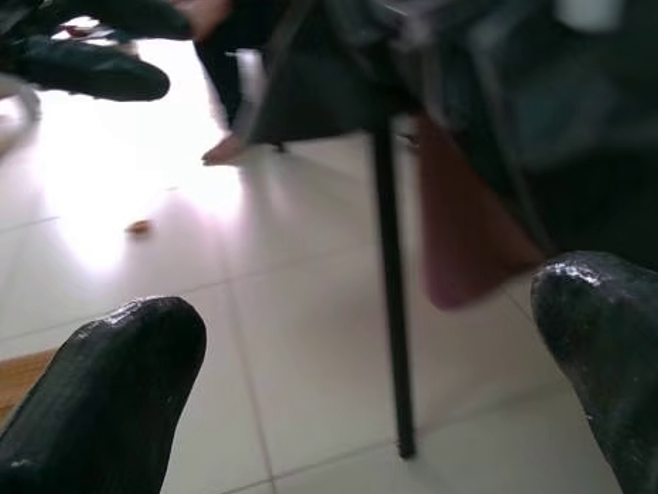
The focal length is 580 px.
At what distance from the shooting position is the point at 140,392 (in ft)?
0.251

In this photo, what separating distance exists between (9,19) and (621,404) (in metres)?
0.313

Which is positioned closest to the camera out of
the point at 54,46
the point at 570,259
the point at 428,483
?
the point at 570,259

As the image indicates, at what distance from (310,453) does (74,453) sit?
3.073 ft

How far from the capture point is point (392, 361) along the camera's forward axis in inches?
35.02

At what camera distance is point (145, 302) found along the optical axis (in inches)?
3.62

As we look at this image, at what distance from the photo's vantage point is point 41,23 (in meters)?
0.292

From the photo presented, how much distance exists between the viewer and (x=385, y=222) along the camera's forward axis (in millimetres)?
773

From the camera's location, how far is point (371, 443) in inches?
37.89

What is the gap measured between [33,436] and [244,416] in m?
0.981

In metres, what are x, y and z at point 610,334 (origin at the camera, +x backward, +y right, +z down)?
(-0.079, 0.039, 0.012)

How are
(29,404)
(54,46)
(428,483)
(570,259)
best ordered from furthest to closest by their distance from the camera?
(428,483)
(54,46)
(570,259)
(29,404)

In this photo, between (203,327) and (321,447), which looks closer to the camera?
(203,327)

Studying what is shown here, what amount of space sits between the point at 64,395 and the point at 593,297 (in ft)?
0.242

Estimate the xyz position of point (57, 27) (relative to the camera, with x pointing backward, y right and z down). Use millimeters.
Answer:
(-295, -142, -115)

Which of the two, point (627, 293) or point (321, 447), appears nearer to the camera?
point (627, 293)

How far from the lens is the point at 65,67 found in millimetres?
283

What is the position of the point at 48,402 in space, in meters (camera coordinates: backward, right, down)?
(-0.065, -0.033, 0.018)

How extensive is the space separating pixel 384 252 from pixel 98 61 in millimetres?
553

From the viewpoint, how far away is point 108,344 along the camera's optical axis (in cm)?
7.6

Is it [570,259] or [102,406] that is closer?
[102,406]

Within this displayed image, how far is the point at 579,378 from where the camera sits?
0.292 ft

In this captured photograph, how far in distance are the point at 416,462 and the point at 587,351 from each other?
927 millimetres
